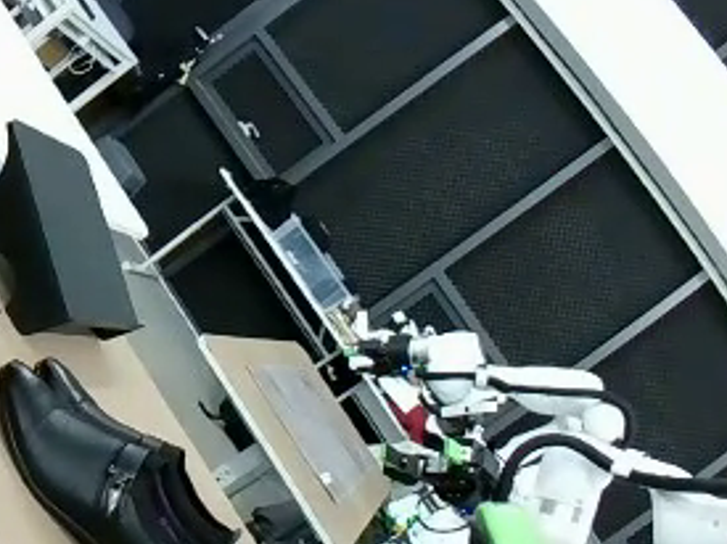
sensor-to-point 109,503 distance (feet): 2.6
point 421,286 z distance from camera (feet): 15.7
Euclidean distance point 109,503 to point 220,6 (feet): 15.9
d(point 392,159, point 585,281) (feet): 3.8
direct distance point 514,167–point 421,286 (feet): 2.5
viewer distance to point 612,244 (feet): 15.3
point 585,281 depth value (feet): 15.3
